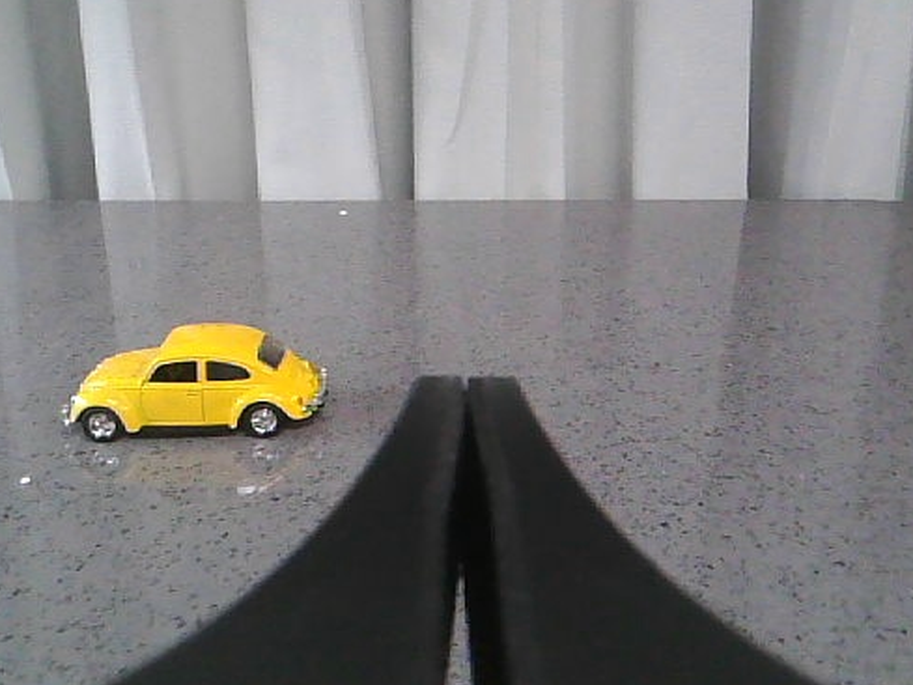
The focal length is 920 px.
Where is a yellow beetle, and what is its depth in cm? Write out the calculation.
Location: (215, 374)
Opposite edges: (81, 385), (326, 376)
Size in the image = √((326 - 81)² + (385 - 376)²) = 245 px
Physical size ≈ 10.5 cm
Depth = focal length · physical size / size in the image = 920 · 10.5 / 245 = 39.4 cm
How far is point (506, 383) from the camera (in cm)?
10.9
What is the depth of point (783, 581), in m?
0.310
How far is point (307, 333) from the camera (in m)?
0.511
